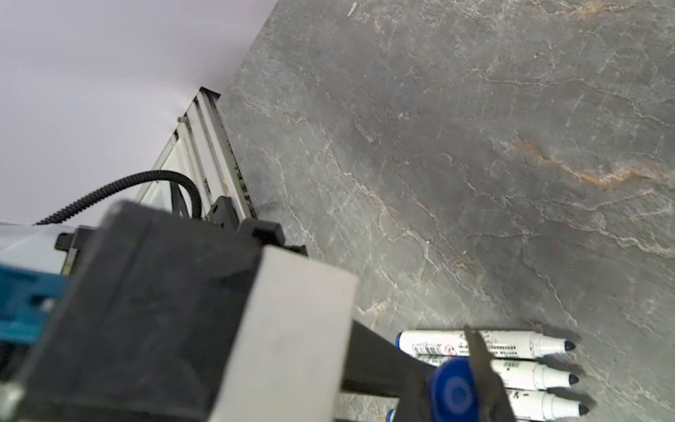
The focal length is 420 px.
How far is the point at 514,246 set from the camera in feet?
0.851

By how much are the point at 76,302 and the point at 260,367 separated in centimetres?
2.8

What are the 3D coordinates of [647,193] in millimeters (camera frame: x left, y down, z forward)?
(-169, -7, 201)

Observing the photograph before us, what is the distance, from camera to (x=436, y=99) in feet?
1.095

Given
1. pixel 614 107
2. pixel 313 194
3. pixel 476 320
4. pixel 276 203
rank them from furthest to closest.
pixel 276 203, pixel 313 194, pixel 476 320, pixel 614 107

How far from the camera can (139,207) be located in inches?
3.19

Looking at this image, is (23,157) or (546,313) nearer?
(546,313)

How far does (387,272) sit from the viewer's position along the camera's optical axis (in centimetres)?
34.2

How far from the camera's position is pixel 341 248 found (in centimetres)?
38.8

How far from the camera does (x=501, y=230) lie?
0.880ft

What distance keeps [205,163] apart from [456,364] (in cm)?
57.5

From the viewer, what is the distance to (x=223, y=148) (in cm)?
59.8

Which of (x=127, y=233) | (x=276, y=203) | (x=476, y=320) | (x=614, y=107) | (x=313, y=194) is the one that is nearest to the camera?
(x=127, y=233)

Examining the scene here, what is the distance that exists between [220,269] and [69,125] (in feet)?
2.273

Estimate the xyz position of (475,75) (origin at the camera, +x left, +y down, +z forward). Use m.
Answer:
(-0.106, -0.099, 0.308)

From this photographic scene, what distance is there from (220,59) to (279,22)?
13.2 cm

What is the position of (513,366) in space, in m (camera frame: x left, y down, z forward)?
(-0.101, 0.085, 0.238)

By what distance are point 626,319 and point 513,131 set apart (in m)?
0.132

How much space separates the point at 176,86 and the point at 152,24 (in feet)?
0.290

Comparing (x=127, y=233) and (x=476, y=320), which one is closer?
(x=127, y=233)

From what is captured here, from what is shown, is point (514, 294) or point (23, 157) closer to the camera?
point (514, 294)

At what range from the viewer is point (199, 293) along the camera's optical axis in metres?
0.080

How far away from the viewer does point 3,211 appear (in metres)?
0.749
